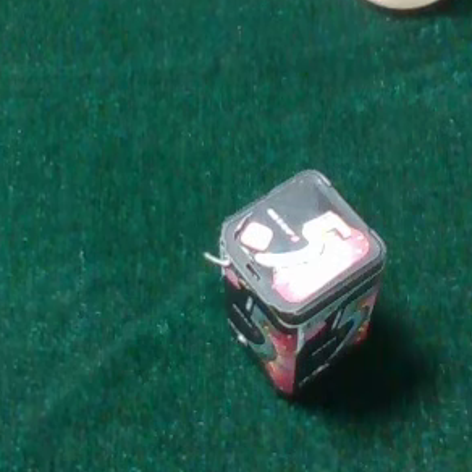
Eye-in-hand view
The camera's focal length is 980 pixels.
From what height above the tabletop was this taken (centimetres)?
36.5
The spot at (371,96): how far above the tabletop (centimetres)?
0.0
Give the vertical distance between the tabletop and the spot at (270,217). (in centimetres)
8.1
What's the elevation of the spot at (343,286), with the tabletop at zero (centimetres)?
8.0
